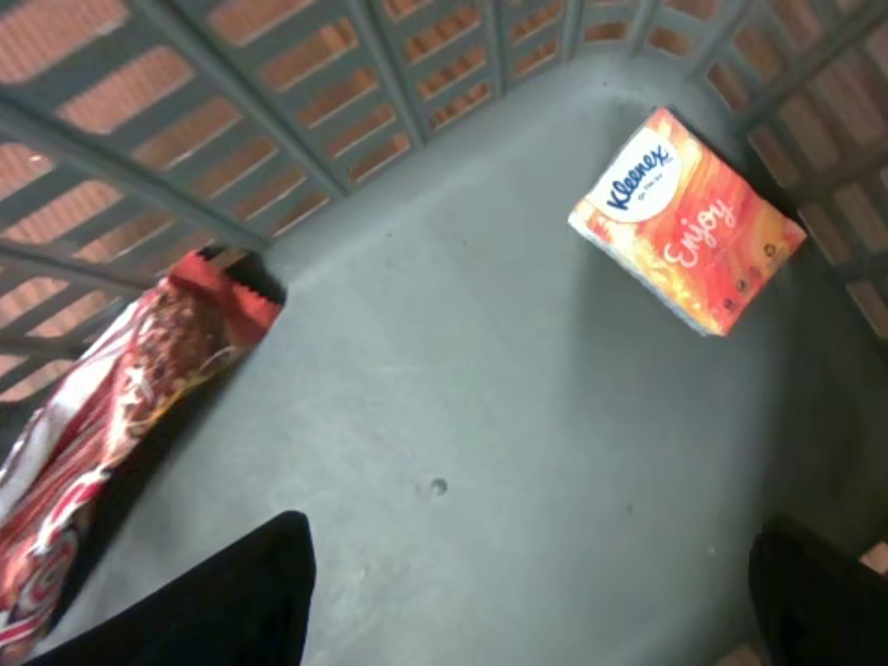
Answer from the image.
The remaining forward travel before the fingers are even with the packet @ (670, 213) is 14.4 cm.
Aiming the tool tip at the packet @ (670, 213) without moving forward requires 5.1 cm right and 1.5 cm up.
